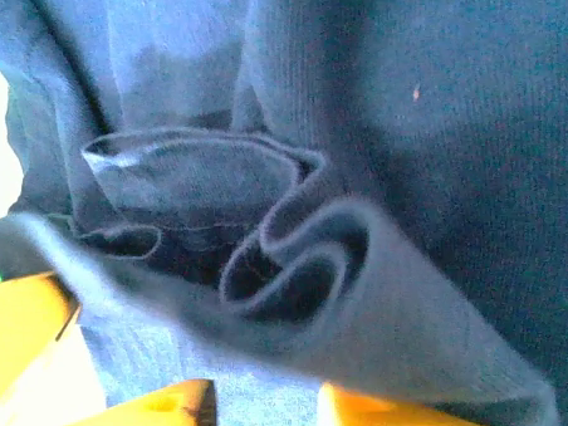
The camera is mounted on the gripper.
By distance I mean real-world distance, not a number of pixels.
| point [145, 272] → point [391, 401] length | 63mm |
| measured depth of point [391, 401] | 79mm |
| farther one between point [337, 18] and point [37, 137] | point [37, 137] |
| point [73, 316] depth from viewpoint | 152mm |
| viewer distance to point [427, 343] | 70mm |
